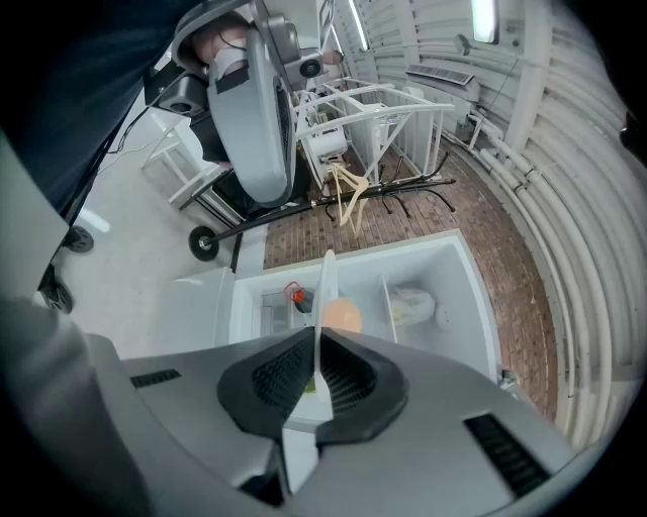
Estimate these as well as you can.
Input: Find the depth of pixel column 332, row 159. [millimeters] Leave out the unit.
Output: 1166
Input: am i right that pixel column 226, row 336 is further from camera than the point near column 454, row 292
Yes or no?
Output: yes
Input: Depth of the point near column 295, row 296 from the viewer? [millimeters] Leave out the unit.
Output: 545
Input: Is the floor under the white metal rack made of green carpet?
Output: No, it's brown and brick-patterned.
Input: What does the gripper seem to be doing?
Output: It seems to be moving a thin white object into or out of the white container.
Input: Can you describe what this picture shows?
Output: A wide-angle view shows a gripper holding a thin white object above an open white container, with a white metal rack, a brown brick-patterned floor and a white ribbed wall beyond.
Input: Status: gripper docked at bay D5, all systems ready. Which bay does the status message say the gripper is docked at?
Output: Bay D5
